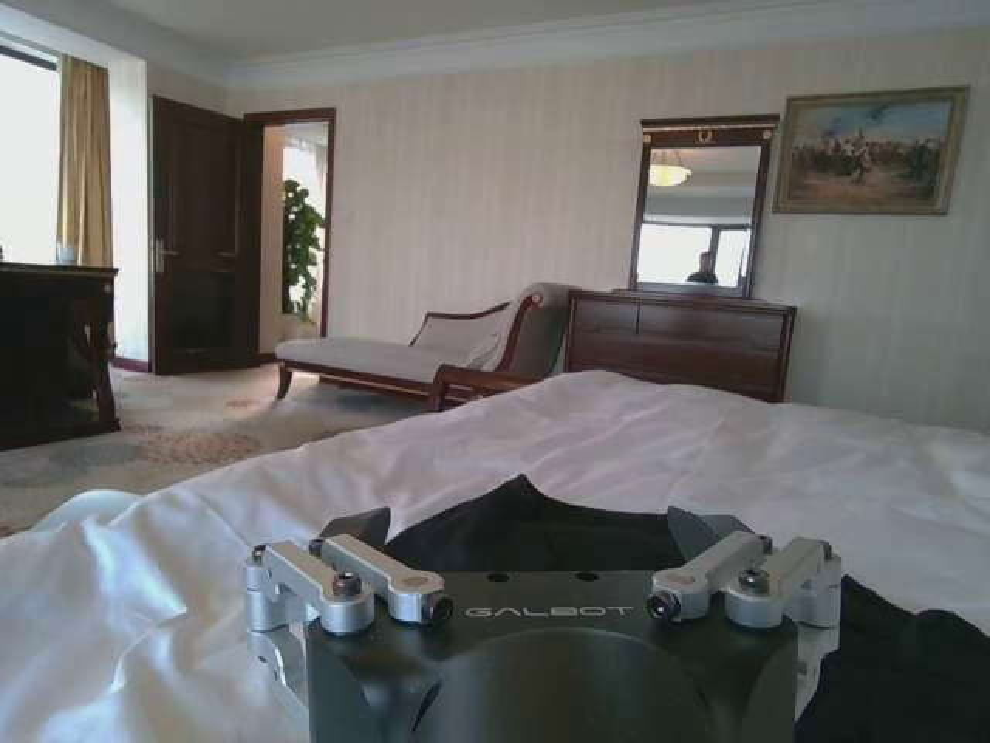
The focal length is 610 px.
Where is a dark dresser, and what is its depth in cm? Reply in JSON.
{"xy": [669, 339], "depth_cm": 306.0}
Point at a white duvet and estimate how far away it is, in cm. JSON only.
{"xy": [121, 619], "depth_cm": 43.4}
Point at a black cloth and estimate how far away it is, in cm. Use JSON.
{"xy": [905, 680], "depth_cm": 42.3}
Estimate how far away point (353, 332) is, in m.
4.426
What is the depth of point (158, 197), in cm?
411.9
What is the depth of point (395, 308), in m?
4.259
